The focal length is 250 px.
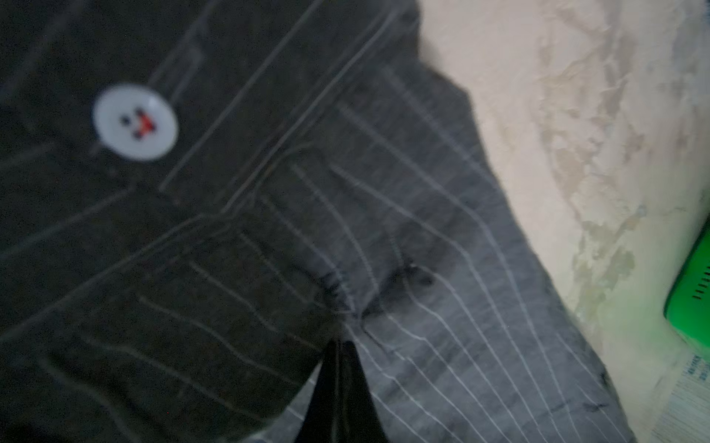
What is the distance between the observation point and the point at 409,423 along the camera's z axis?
0.137 m

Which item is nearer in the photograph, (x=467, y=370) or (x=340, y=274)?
(x=340, y=274)

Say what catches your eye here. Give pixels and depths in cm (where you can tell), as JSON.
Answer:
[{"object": "green basket", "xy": [692, 292]}, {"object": "pinstriped shirt", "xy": [442, 307]}, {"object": "white button", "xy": [135, 122], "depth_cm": 5.9}]

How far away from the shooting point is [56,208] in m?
0.058

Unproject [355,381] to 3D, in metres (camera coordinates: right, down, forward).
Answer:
(0.004, 0.045, 0.072)

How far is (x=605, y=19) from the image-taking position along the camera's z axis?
0.142 metres

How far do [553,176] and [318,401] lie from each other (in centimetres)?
17.8

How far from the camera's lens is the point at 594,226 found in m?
0.191

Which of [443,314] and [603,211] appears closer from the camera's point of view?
[443,314]

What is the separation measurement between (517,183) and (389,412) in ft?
0.449

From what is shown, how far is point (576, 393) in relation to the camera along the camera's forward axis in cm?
18.9

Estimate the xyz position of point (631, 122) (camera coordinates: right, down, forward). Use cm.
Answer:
(21.0, -6.2, 17.9)

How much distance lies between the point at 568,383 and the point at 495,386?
8.2 centimetres

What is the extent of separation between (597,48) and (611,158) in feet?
0.254

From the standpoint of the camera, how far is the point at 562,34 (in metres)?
0.130

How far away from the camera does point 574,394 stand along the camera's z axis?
0.188 metres

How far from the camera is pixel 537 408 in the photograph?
17.5 centimetres

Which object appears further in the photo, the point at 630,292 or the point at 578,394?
the point at 630,292
